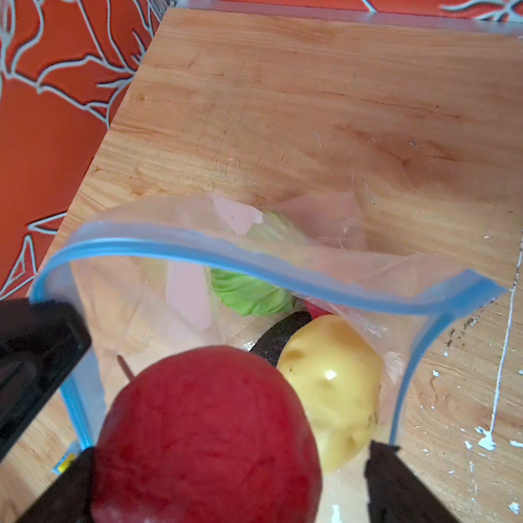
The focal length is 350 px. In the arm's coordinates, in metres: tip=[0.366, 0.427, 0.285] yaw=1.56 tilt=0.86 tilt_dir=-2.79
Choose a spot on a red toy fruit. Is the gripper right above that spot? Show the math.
Red toy fruit: pixel (208, 463)
Going straight down, the gripper lands at: (231, 462)
Error right in the picture ≈ 0.003 m
Error up in the picture ≈ 0.003 m
Picture right, in the arm's axes = (cos(yaw), sin(yaw)) = (cos(1.56), sin(1.56)) = (0.011, 1.000)
Picture up, in the arm's axes = (-sin(yaw), cos(yaw)) = (-1.000, 0.011)
Move = error right · picture right + error up · picture up = 0.003 · (0.011, 1.000) + 0.003 · (-1.000, 0.011) = (-0.003, 0.003) m
Target = tip + move = (0.366, 0.427) + (-0.003, 0.003) = (0.363, 0.430) m
Distance to move = √((-0.003)² + 0.003²) = 0.004 m
Lined up (within 0.02 m)? 0.004 < 0.02, so yes
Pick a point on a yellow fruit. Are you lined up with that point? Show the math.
Yellow fruit: pixel (332, 394)
Going straight down, the gripper lands at: (231, 462)
Error right in the picture ≈ 0.011 m
Error up in the picture ≈ 0.014 m
Picture right, in the arm's axes = (cos(yaw), sin(yaw)) = (cos(1.56), sin(1.56)) = (0.011, 1.000)
Picture up, in the arm's axes = (-sin(yaw), cos(yaw)) = (-1.000, 0.011)
Move = error right · picture right + error up · picture up = 0.011 · (0.011, 1.000) + 0.014 · (-1.000, 0.011) = (-0.014, 0.011) m
Target = tip + move = (0.366, 0.427) + (-0.014, 0.011) = (0.352, 0.438) m
Distance to move = √((-0.014)² + 0.011²) = 0.018 m
Lined up (within 0.02 m)? 0.018 < 0.02, so yes
